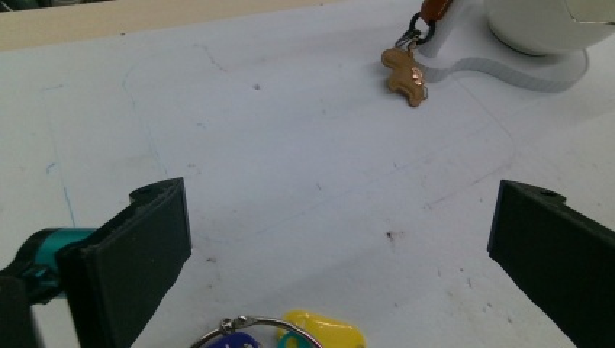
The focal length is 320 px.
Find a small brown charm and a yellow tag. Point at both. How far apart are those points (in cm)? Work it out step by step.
Small brown charm: at (403, 81), depth: about 27.8 cm
Yellow tag: at (335, 334), depth: about 16.7 cm
Difference across the image: about 18.1 cm
Depth difference = 27.8 - 16.7 = 11.1 cm
Total distance = sqrt(difference across the image^2 + depth difference^2) = sqrt(18.1^2 + 11.1^2) = 21.2 cm
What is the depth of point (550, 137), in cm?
29.3
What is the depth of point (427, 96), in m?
0.287
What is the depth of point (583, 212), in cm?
25.2
